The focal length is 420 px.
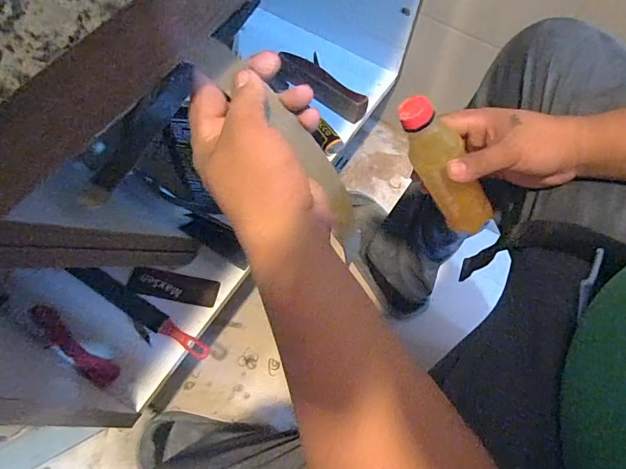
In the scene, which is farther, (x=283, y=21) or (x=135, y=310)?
(x=283, y=21)

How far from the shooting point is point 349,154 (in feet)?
3.137

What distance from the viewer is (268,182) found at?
0.754 ft

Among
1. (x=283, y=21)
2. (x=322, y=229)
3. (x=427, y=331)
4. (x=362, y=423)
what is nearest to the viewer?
(x=362, y=423)

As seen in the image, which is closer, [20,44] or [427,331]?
[20,44]

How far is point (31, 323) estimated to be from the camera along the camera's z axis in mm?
561

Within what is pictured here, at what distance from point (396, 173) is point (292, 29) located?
1.254 ft

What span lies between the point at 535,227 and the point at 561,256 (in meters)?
0.043

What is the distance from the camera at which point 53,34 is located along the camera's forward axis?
0.156 meters

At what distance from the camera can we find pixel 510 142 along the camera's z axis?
0.366 metres

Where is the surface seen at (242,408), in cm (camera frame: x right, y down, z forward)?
(-12.2, 30.2, 71.9)

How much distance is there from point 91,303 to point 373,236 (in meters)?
0.477

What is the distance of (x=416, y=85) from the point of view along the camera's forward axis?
32.38 inches

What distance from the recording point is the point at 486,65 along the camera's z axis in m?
0.749

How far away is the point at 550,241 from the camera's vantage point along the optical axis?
0.365m

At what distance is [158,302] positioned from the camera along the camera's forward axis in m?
0.613

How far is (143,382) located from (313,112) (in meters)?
0.449

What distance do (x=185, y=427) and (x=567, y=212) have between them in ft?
1.966

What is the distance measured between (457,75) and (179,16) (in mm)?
653

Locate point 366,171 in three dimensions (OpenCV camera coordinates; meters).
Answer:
(0.120, -0.142, 0.939)

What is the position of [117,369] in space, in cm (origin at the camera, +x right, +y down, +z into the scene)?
(-26.5, 18.3, 56.4)

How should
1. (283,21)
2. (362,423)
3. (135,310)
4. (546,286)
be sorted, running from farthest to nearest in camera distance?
(283,21) > (135,310) > (546,286) > (362,423)

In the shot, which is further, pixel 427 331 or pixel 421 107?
pixel 427 331
